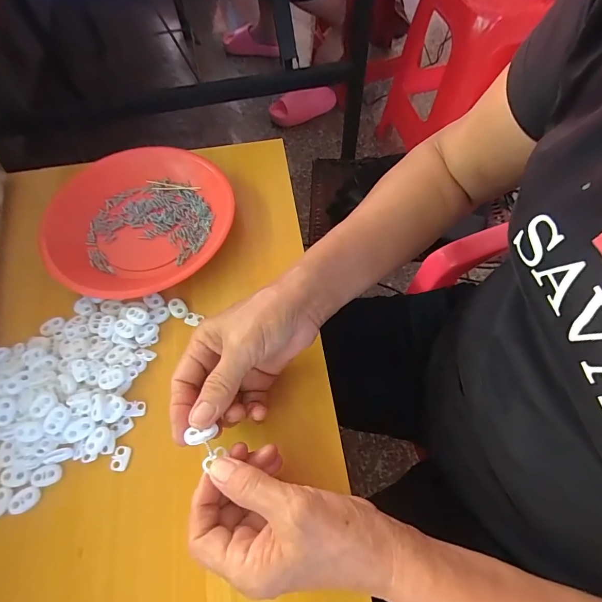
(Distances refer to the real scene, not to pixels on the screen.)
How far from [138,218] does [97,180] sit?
0.224ft

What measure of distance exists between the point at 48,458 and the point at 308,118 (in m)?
1.243

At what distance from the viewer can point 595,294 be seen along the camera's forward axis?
6.96 inches

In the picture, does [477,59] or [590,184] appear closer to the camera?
[590,184]

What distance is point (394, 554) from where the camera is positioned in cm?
20.9

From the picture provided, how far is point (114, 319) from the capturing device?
345 mm

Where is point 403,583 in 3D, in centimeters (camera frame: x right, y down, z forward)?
(5.9, 16.2, 20.5)

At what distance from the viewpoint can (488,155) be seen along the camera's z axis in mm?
296

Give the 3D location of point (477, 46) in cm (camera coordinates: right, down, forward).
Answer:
(38.2, -55.2, 79.7)

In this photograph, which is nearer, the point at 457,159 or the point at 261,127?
the point at 457,159

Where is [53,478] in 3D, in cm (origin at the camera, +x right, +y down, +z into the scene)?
(-19.6, 14.0, 29.1)

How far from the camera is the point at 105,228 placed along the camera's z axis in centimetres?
40.8

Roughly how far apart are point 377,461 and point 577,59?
29.86 inches

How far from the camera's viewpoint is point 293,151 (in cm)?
121.3

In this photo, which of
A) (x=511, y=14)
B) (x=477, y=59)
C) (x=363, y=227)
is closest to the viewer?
(x=363, y=227)

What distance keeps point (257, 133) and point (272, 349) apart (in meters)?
1.256

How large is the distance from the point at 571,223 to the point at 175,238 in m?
0.351

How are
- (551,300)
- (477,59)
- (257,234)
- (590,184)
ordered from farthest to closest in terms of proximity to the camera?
(477,59), (257,234), (551,300), (590,184)

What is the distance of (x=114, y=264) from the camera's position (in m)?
0.387

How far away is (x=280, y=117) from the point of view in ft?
4.050

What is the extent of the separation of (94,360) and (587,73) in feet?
1.307

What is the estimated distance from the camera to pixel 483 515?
1.121 ft

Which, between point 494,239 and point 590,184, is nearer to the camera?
point 590,184
